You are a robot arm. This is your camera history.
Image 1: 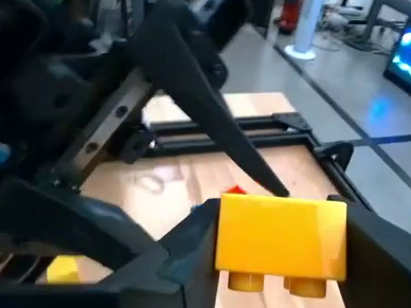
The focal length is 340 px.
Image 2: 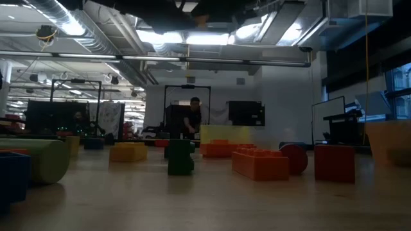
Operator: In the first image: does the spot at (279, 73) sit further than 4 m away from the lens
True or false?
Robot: False.
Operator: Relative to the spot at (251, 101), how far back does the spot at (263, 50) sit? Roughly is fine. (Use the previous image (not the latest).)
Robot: About 2.6 m.
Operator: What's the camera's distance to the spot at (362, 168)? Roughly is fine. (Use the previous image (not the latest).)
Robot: About 2.0 m.
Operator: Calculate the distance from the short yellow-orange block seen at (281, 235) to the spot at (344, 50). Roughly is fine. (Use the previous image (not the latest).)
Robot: About 4.0 m.
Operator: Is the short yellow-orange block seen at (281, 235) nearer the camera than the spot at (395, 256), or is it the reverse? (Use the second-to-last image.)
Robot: The spot at (395, 256).
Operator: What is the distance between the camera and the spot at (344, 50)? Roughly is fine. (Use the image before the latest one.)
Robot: About 3.6 m.
